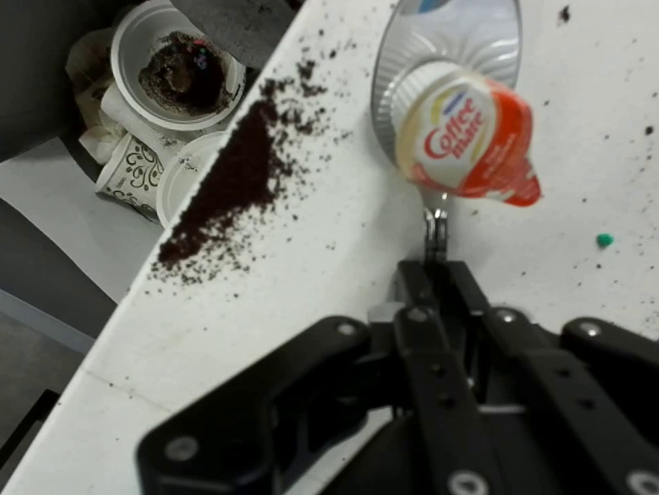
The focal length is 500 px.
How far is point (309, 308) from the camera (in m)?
0.17
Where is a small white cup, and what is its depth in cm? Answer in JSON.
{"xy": [130, 177], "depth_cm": 63.8}
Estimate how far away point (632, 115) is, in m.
0.16
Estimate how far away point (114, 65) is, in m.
0.59
